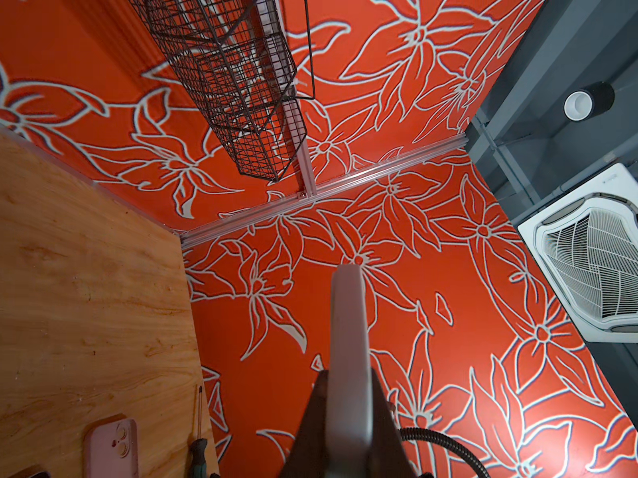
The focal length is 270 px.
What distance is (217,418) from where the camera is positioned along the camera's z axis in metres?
0.708

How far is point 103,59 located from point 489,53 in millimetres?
723

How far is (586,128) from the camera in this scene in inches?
80.43

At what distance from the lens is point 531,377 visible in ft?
2.131

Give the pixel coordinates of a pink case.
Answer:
(111, 449)

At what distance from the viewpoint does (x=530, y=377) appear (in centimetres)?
65.0

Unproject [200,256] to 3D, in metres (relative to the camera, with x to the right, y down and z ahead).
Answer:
(-0.350, 0.047, 0.839)

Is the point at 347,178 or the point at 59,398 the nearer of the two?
the point at 59,398

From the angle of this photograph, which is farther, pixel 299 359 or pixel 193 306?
pixel 193 306

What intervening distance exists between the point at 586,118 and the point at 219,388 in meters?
2.103

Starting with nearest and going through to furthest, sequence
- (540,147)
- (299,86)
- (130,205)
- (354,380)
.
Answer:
(354,380) → (299,86) → (130,205) → (540,147)

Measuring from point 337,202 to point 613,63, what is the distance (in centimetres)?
254.8

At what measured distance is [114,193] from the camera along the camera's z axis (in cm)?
59.4

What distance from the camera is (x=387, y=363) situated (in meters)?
0.698

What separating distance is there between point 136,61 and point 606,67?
2.974 m

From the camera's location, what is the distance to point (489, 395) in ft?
2.133

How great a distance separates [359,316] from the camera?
0.082 m

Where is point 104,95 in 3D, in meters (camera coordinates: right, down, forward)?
(-0.317, -0.201, 0.422)
